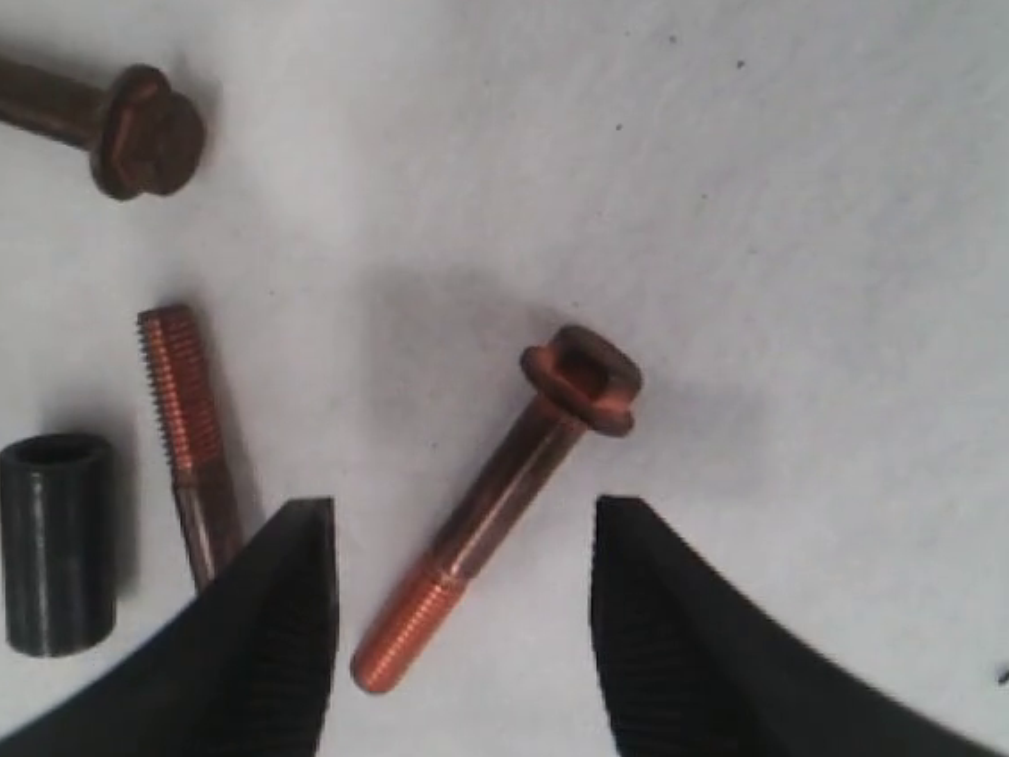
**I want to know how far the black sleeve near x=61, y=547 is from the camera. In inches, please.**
It's 5.8 inches away.

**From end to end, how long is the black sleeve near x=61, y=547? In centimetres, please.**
My estimate is 3.7 centimetres.

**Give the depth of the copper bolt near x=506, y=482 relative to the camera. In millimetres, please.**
141 millimetres from the camera.

